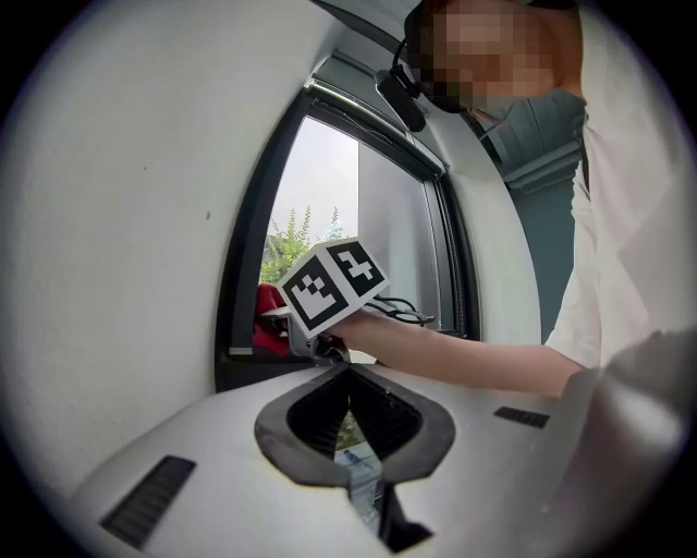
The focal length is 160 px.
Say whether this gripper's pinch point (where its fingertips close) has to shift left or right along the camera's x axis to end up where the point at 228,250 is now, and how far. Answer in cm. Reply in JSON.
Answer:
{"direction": "left", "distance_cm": 16.0}

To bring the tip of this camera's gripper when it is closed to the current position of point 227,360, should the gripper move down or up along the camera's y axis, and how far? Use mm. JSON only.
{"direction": "down", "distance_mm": 60}

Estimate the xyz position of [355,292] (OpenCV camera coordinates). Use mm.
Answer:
(7, 9, 132)

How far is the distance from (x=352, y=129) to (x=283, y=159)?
1.433 ft

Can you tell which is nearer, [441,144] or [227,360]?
[227,360]

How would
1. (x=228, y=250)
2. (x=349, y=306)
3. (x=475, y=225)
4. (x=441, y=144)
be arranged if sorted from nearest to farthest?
(x=349, y=306) → (x=228, y=250) → (x=475, y=225) → (x=441, y=144)

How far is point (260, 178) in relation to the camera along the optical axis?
9.21 inches

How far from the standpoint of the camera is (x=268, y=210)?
0.249m

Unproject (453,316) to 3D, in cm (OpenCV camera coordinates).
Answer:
(40.6, 13.5, 55.8)

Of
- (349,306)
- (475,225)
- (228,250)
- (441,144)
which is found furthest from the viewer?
(441,144)

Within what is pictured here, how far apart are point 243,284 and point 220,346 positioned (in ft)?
0.297

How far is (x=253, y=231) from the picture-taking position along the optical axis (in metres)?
0.233

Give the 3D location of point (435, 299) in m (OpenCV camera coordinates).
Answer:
(0.371, 0.075, 0.645)

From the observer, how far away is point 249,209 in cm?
22.4

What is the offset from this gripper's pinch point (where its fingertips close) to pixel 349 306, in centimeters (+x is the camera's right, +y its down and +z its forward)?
(-0.7, -3.3, 1.9)

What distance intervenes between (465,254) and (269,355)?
738 mm

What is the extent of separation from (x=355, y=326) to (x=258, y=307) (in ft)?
0.523

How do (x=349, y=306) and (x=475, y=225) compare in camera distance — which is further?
(x=475, y=225)

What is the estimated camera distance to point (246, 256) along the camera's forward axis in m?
0.223

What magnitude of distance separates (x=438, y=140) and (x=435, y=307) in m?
0.968

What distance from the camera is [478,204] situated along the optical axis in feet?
1.892

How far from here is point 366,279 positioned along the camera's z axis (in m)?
0.149

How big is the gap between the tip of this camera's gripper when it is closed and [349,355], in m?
0.090

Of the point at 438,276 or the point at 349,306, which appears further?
the point at 438,276

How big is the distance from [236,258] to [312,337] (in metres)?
0.165

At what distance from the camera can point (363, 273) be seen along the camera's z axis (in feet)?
0.494

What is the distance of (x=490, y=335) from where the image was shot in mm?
484
